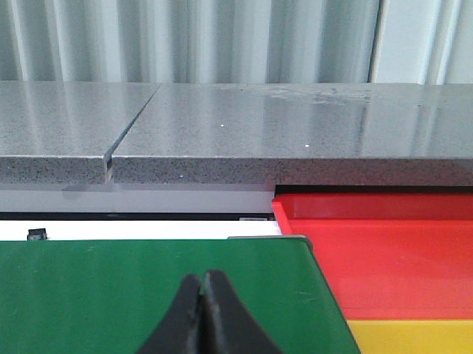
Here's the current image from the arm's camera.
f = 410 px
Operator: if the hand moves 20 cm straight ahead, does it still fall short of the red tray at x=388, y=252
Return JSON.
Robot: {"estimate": true}
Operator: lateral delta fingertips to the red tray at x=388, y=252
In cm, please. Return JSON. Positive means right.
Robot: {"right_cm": 21.5}
